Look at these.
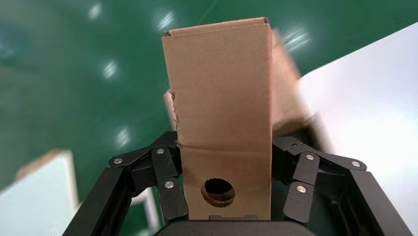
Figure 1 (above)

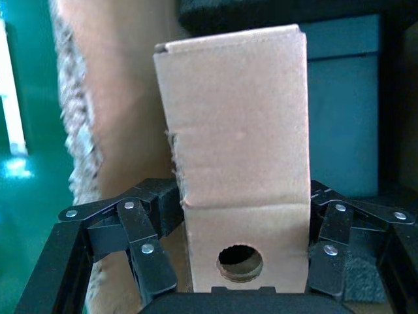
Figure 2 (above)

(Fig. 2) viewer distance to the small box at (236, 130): 12 cm.
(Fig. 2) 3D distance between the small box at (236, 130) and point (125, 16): 13 cm.
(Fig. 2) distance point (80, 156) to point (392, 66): 40 cm.
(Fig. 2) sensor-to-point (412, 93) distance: 33 cm.
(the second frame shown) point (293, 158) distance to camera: 12 cm.
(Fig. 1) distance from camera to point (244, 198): 13 cm.
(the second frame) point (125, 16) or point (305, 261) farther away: Point (125, 16).
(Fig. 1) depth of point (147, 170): 12 cm.
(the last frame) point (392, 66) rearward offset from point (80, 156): 22 cm.
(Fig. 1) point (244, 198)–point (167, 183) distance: 6 cm.
